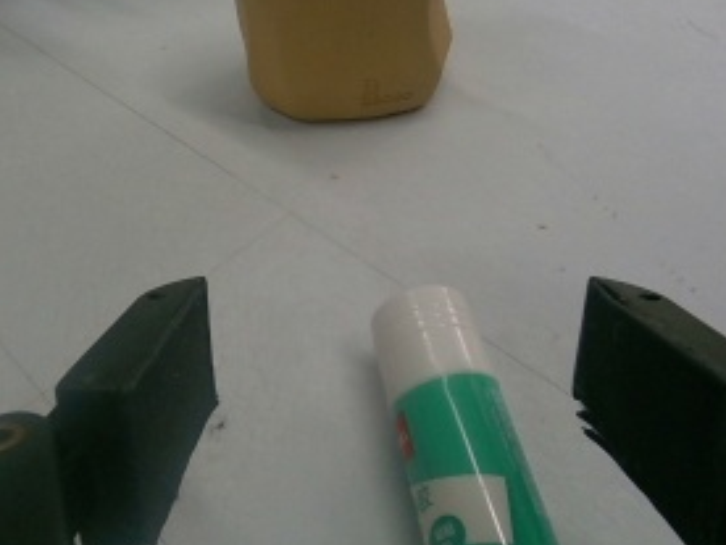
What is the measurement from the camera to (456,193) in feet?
0.66

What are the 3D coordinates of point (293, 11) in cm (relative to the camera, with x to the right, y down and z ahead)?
(-2.4, -8.8, 19.3)

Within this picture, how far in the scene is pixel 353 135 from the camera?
223 millimetres

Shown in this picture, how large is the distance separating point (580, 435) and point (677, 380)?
7.5cm

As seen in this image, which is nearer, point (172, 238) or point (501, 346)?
point (501, 346)

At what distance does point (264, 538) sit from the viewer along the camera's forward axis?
0.418ft

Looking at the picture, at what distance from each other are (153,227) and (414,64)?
4.37 inches

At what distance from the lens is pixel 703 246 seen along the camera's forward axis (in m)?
0.19

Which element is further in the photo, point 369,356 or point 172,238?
point 172,238

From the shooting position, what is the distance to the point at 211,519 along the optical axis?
0.425ft

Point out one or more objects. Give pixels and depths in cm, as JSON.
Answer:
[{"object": "stick", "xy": [459, 469], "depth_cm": 11.3}]

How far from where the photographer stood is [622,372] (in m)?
0.09

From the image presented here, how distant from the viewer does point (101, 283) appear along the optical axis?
0.17 meters

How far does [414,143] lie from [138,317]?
0.16m

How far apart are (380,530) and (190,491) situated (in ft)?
0.15

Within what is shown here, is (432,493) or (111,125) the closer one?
(432,493)

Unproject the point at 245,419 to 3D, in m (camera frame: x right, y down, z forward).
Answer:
(-0.030, 0.038, 0.146)

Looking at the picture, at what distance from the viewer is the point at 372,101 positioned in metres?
0.22
